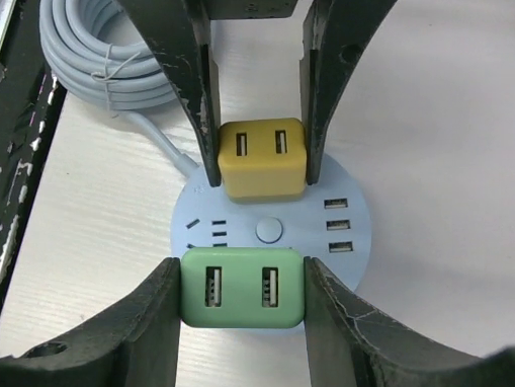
Operator: Would the robot find the yellow plug too wide for its fingers, which open to 9.1cm? (Y/N)
Robot: N
Operator: where is the yellow plug at x=263, y=146 relative to the round pale blue socket at x=320, y=224 in camera left/right, up/down, forward/back terms? Give it in cm. Round it.
Robot: 3 left, 4 up, 4 back
